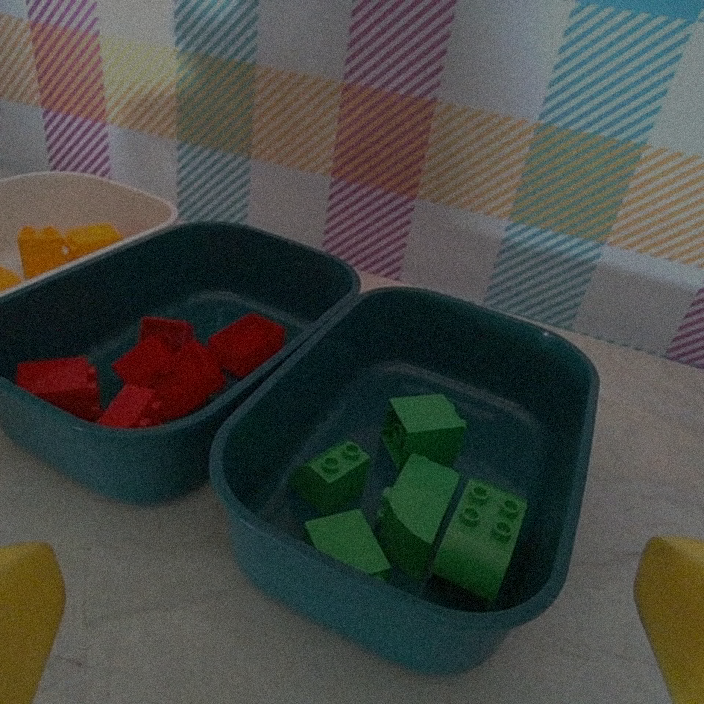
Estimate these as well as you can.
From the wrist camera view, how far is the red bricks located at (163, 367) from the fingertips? 29.5 cm
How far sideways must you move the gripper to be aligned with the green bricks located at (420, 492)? right: 4.0 cm
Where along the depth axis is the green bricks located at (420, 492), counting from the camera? 30.0 cm
